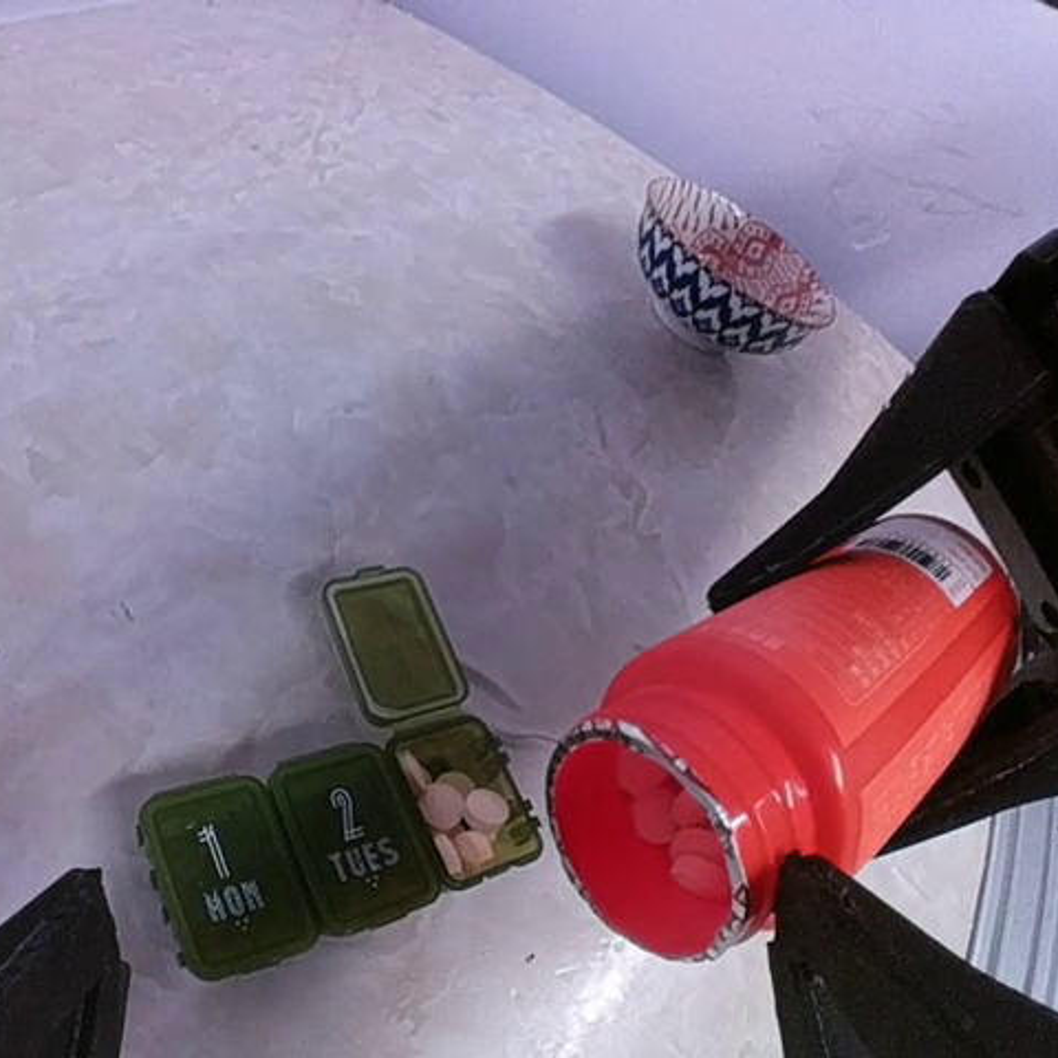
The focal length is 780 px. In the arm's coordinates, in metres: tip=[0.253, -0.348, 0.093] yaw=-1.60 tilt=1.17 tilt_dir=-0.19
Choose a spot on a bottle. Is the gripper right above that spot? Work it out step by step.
Bottle: at (792, 726)
Spot straight below the gripper: (315, 978)
Offset right in the picture ~ 0.040 m
Offset up in the picture ~ 0.019 m
Picture right, in the arm's axes = (cos(yaw), sin(yaw)) = (cos(-1.60), sin(-1.60)) = (-0.029, -1.000)
Picture up, in the arm's axes = (-sin(yaw), cos(yaw)) = (1.000, -0.029)
Move = offset right * picture right + offset up * picture up = 0.040 * (-0.029, -1.000) + 0.019 * (1.000, -0.029) = (0.018, -0.041) m
New position = tip + move = (0.253, -0.348) + (0.018, -0.041) = (0.271, -0.389) m
Distance to move = sqrt(0.018**2 + (-0.041)**2) = 0.045 m
Lined up (within 0.02 m)? 0.045 >= 0.02, so no
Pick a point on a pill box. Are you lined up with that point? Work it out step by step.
Pill box: at (292, 860)
Spot straight below the gripper: (315, 978)
Offset right in the picture ~ -0.011 m
Offset up in the picture ~ 0.023 m
Picture right, in the arm's axes = (cos(yaw), sin(yaw)) = (cos(-1.60), sin(-1.60)) = (-0.029, -1.000)
Picture up, in the arm's axes = (-sin(yaw), cos(yaw)) = (1.000, -0.029)
Move = offset right * picture right + offset up * picture up = -0.011 * (-0.029, -1.000) + 0.023 * (1.000, -0.029) = (0.023, 0.010) m
New position = tip + move = (0.253, -0.348) + (0.023, 0.010) = (0.276, -0.338) m
Distance to move = sqrt(0.023**2 + 0.010**2) = 0.025 m
Lined up (within 0.02 m)? 0.025 >= 0.02, so no
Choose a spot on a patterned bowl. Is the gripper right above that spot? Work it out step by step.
Patterned bowl: at (732, 287)
Spot straight below the gripper: (315, 978)
Offset right in the picture ~ 0.154 m
Offset up in the picture ~ 0.265 m
Picture right, in the arm's axes = (cos(yaw), sin(yaw)) = (cos(-1.60), sin(-1.60)) = (-0.029, -1.000)
Picture up, in the arm's axes = (-sin(yaw), cos(yaw)) = (1.000, -0.029)
Move = offset right * picture right + offset up * picture up = 0.154 * (-0.029, -1.000) + 0.265 * (1.000, -0.029) = (0.261, -0.162) m
New position = tip + move = (0.253, -0.348) + (0.261, -0.162) = (0.514, -0.510) m
Distance to move = sqrt(0.261**2 + (-0.162)**2) = 0.307 m
Lined up (within 0.02 m)? 0.307 >= 0.02, so no
